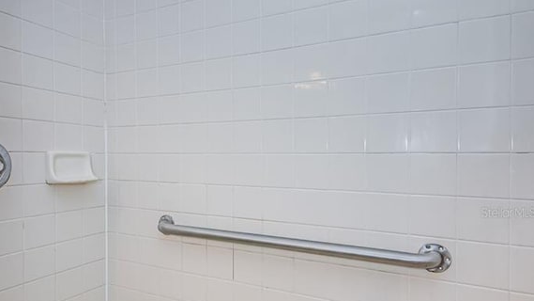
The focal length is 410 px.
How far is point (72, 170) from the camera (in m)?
1.37
